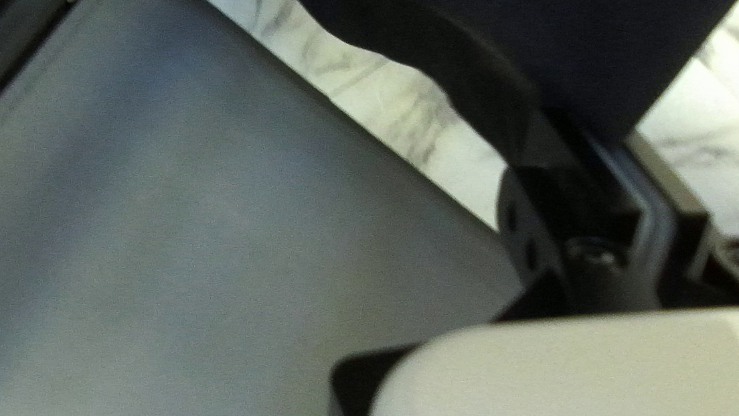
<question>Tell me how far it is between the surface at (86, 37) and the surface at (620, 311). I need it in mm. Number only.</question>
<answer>302</answer>
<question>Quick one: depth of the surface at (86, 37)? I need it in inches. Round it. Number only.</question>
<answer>13</answer>
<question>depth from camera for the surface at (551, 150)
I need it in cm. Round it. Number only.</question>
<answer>15</answer>
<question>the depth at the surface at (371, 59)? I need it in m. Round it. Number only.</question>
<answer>0.35</answer>
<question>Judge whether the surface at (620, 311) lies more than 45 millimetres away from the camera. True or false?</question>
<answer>True.</answer>
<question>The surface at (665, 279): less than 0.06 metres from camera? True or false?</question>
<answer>False.</answer>
